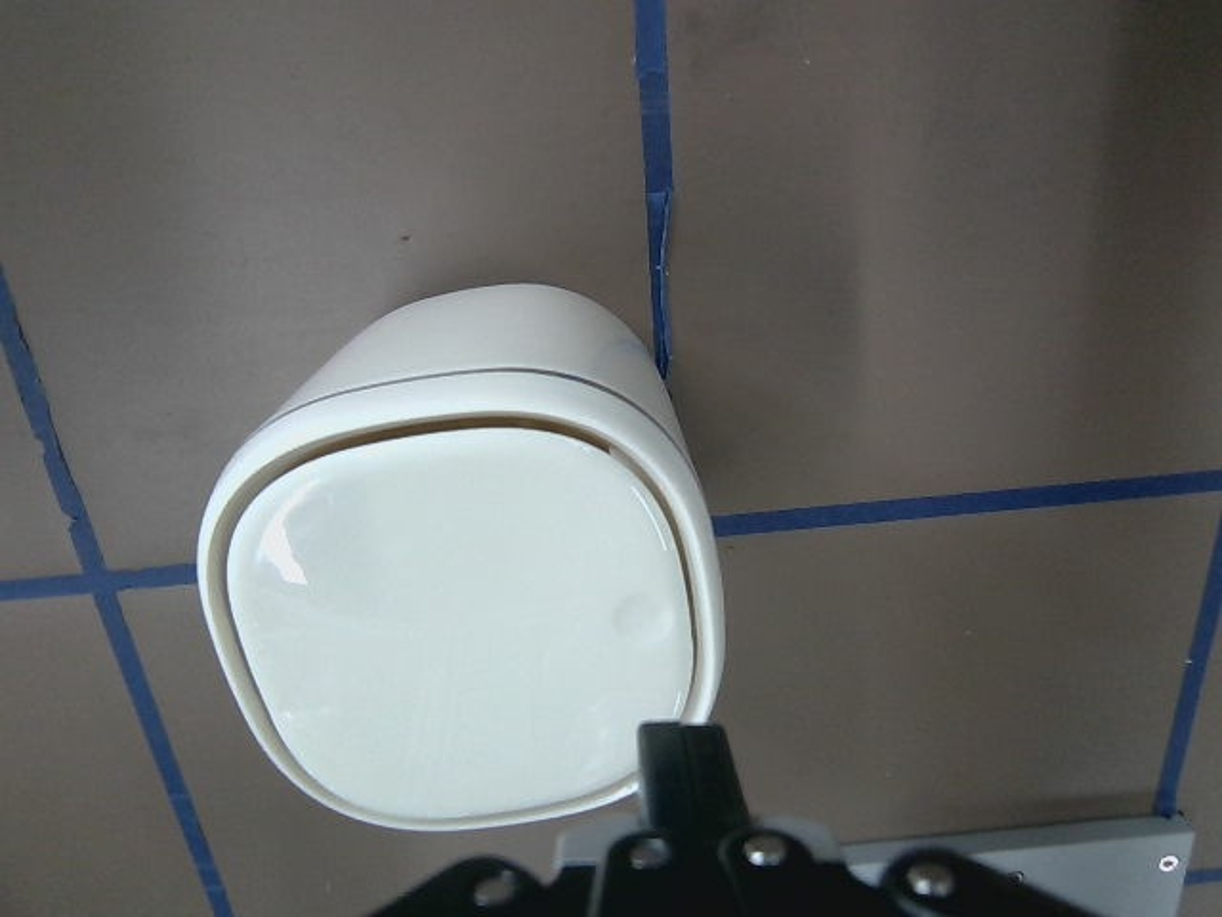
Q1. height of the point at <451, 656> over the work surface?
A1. About 13.8 centimeters

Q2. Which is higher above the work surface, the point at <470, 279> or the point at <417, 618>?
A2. The point at <417, 618>

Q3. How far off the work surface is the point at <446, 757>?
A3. About 13.8 centimeters

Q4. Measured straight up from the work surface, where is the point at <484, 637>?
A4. About 13.8 centimeters

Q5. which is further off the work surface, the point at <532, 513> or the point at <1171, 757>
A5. The point at <532, 513>

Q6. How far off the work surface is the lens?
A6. About 31.8 centimeters

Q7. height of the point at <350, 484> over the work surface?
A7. About 13.9 centimeters

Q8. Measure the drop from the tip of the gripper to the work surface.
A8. About 19.8 centimeters

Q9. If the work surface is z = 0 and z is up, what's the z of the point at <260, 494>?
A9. About 13.7 centimeters

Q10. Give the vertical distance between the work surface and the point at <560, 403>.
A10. About 13.5 centimeters

